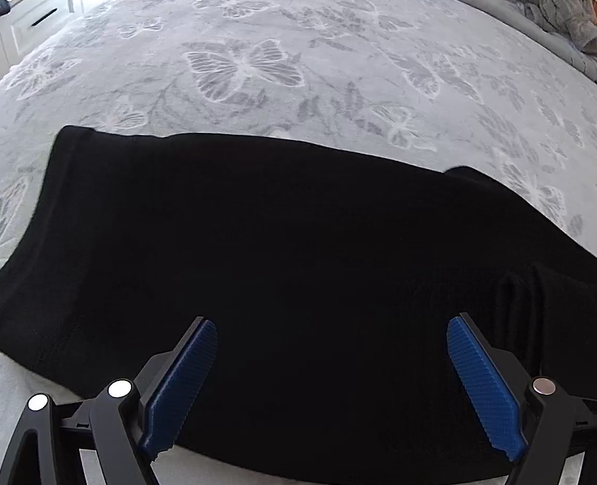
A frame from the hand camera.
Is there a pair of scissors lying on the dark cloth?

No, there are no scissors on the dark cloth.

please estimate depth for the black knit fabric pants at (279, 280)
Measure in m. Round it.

Around 0.19m.

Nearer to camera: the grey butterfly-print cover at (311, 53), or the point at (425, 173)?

The point at (425, 173).

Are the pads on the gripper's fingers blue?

Yes, they are blue.

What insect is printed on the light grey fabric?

Butterflies

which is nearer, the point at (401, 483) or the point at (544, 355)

The point at (401, 483).

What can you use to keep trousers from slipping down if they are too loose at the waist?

A belt or suspenders

